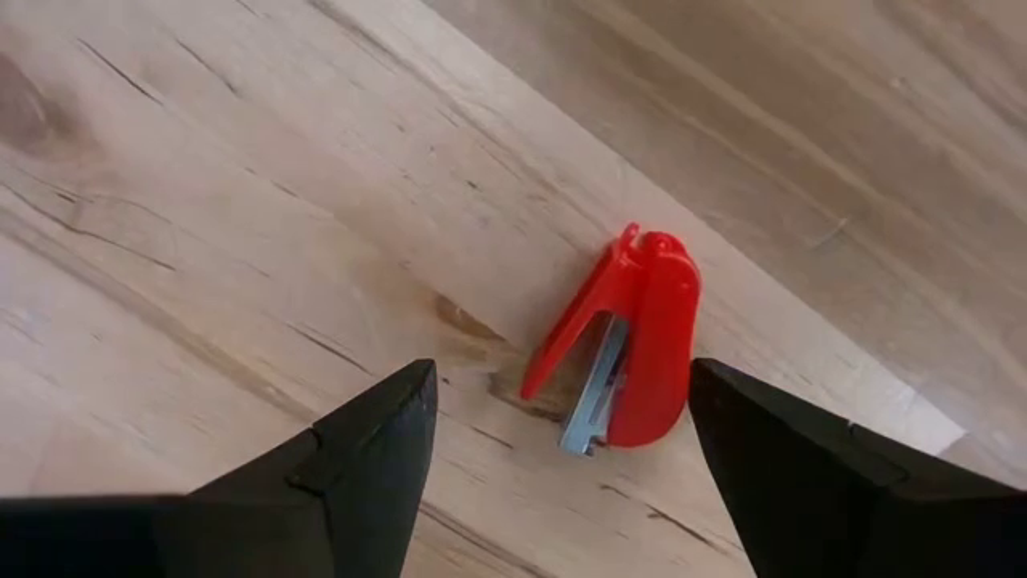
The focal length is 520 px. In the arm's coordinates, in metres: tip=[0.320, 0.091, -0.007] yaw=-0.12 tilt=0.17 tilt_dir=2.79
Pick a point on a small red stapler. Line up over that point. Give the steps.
Small red stapler: at (633, 347)
Going straight down, the gripper lands at: (573, 367)
Gap right in the picture ~ 0.012 m
Gap up in the picture ~ 0.008 m
Picture right, in the arm's axes = (cos(yaw), sin(yaw)) = (cos(-0.12), sin(-0.12)) = (0.993, -0.120)
Picture up, in the arm's axes = (-sin(yaw), cos(yaw)) = (0.120, 0.993)
Move = gap right * picture right + gap up * picture up = 0.012 * (0.993, -0.120) + 0.008 * (0.120, 0.993) = (0.013, 0.007) m
Goal = tip + move = (0.320, 0.091) + (0.013, 0.007) = (0.333, 0.098) m
Distance to move = sqrt(0.013**2 + 0.007**2) = 0.015 m
Lined up already (within 0.02 m)? 0.015 < 0.02, so yes
